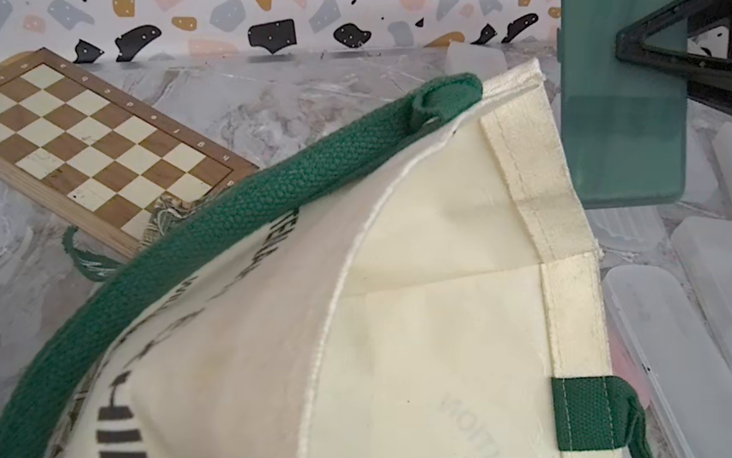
Pixel (x=677, y=250) vs pixel (x=9, y=252): is the first one nearer the camera?
no
Pixel (x=12, y=89) vs pixel (x=571, y=320): is the first one nearer the camera?
no
Pixel (x=456, y=303) vs pixel (x=66, y=205): is the first one nearer the camera?
yes
For the log: distance between pixel (x=12, y=89) and pixel (x=571, y=320), in inches? Tell me briefly.
Somewhere around 18.6 inches.
What's the z-distance of pixel (x=99, y=204) from the camera, in inches? Tell me briefly.
Maybe 17.1 inches.
distance from pixel (x=99, y=204) to pixel (x=677, y=250), in inches? Tell me briefly.
21.2 inches or so.
need distance pixel (x=456, y=303) to pixel (x=9, y=252)
In inches, please. Tell me briefly.
Just about 13.5 inches.
